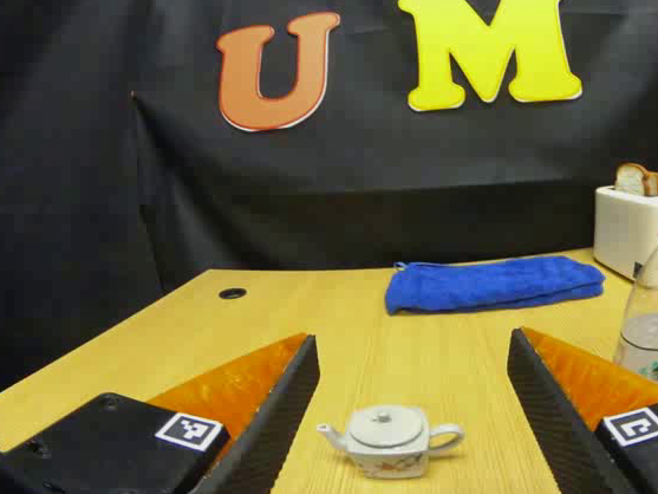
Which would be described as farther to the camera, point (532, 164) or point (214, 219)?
point (214, 219)

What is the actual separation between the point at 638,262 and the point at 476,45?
53.3 centimetres

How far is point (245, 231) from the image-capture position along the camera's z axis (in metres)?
0.831

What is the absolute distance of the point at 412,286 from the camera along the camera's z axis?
59.5 centimetres

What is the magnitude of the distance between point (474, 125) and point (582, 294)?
1.279ft

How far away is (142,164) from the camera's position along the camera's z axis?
0.855 m

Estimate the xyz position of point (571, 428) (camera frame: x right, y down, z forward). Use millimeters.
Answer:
(56, 57, 73)

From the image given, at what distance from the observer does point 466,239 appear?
0.683 metres

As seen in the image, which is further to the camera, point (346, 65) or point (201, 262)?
point (201, 262)

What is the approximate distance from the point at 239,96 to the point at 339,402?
71.8cm

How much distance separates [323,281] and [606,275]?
52.1cm

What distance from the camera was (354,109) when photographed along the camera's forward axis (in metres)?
0.686

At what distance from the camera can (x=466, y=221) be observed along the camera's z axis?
670 millimetres

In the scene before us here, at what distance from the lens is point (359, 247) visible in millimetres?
758

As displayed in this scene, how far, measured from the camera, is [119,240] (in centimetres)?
82.8

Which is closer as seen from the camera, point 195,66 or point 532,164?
point 532,164

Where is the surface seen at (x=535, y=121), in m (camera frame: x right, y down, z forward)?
(0.370, -0.253, 0.571)
